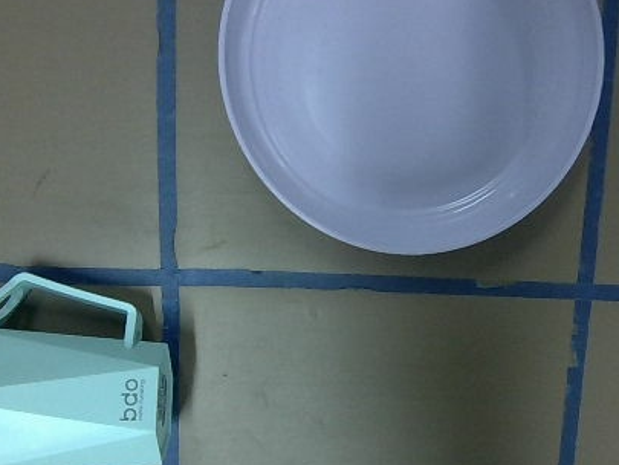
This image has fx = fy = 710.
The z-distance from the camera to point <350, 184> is 399 mm.
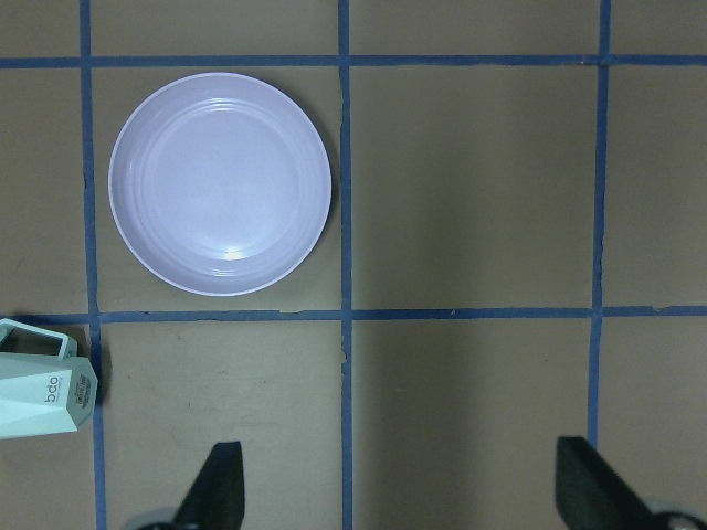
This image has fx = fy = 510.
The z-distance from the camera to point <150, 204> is 480 mm.
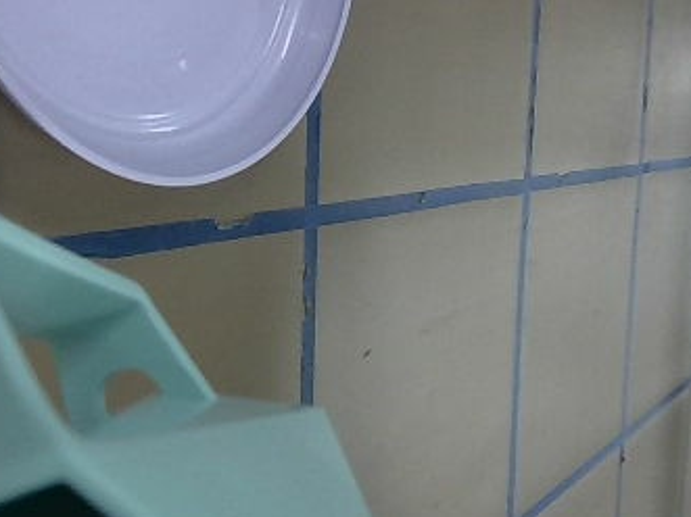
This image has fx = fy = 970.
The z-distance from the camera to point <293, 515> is 132 mm.
